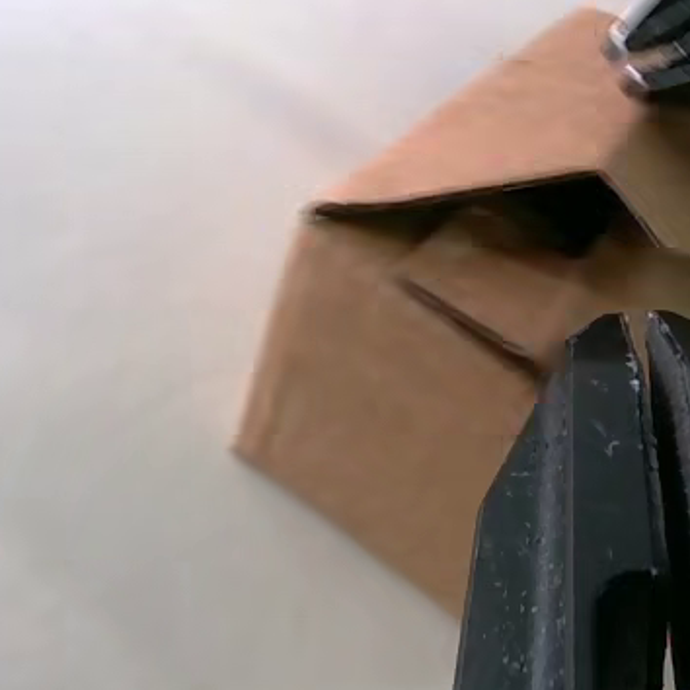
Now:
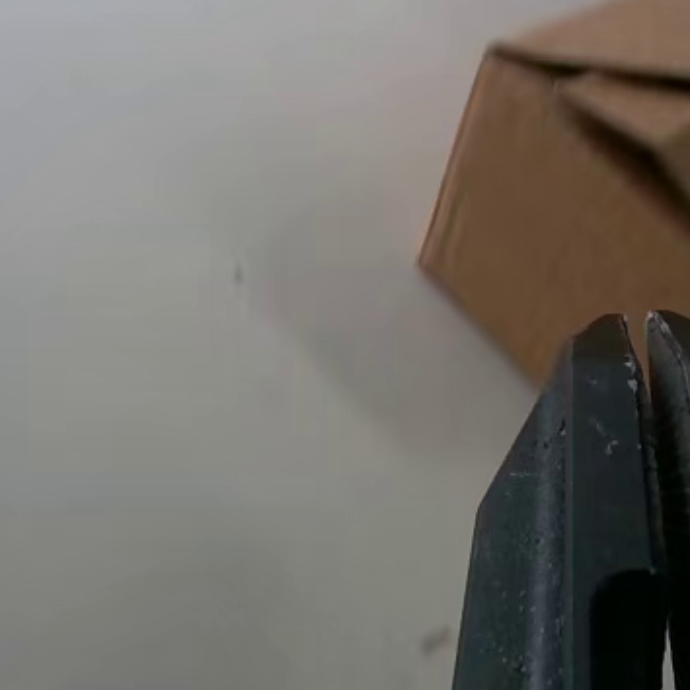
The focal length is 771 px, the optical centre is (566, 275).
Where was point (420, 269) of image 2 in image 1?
[236, 458]
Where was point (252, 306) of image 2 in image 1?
out of view
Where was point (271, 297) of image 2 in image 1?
[30, 552]
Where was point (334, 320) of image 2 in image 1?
[133, 564]
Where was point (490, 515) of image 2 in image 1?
on the gripper
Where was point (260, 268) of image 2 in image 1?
[5, 510]
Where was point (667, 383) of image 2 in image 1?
on the gripper
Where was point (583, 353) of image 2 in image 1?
on the gripper
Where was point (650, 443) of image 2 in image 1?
on the gripper
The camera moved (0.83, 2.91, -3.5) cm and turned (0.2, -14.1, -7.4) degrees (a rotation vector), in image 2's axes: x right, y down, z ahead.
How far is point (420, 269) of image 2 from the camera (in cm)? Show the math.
Match in image 1: (236, 458)
Lens distortion: small
With the camera's turn undone = (236, 458) rotated by (-0.2, 14.1, 7.4) degrees = (423, 418)
Disparity in y = 418 - 269 = 149 px
Pixels from centre = 418 - 275 = 143 px
Depth = (focal length * move down - pixels from centre * move ahead) / disparity = (771 * 2.91 - 143 * (-3.5)) / 149 = (2243.61 - (-500.5)) / 149 = 2744.11 / 149 = 18.4 cm
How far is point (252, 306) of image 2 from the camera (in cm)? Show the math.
Match in image 1: out of view, so can't triangulate
Depth by eye ≈ 16.4 cm
